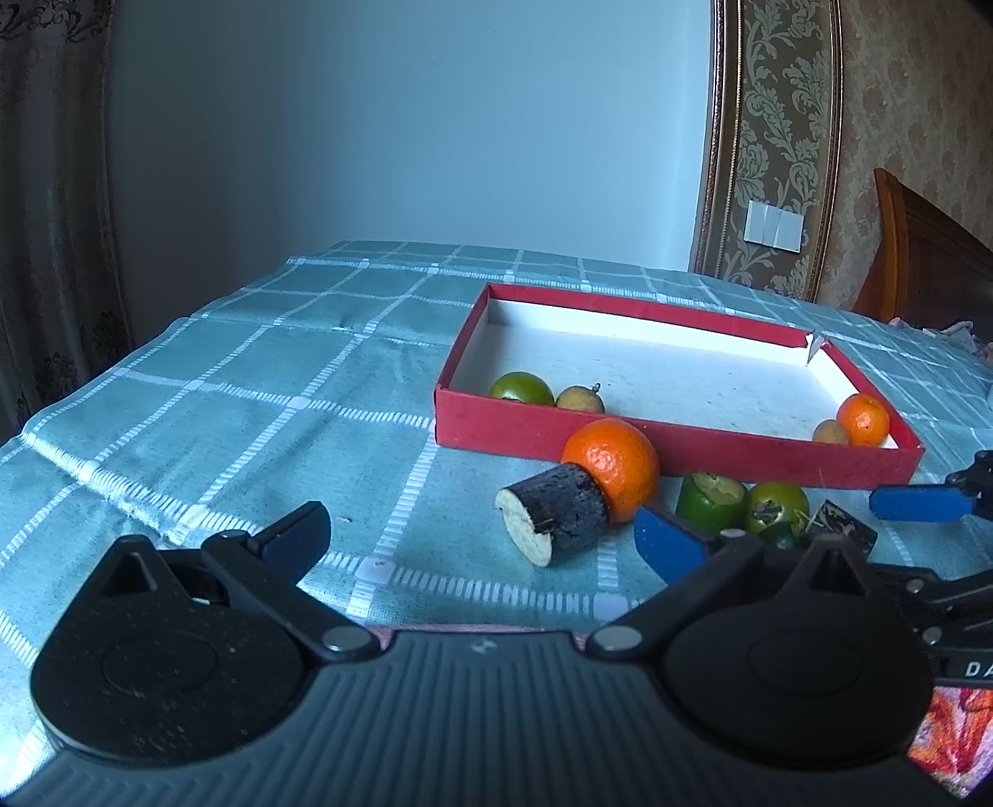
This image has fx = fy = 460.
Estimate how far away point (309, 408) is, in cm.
26.3
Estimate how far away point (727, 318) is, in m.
0.36
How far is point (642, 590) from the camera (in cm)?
16.3
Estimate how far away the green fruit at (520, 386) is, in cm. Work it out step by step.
Real size ≈ 3.0 cm
Endpoints: (495, 382), (551, 392)
Size in pixels = √((551 − 495)² + (392 − 382)²) = 57 px
Depth = focal length × real size / size in pixels = 460 × 3.0 / 57 = 24.2 cm
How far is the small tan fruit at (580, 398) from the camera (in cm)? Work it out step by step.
Real size ≈ 2.3 cm
Endpoints: (557, 398), (601, 398)
Size in pixels = 601 − 557 = 44 px
Depth = focal length × real size / size in pixels = 460 × 2.3 / 44 = 24.0 cm
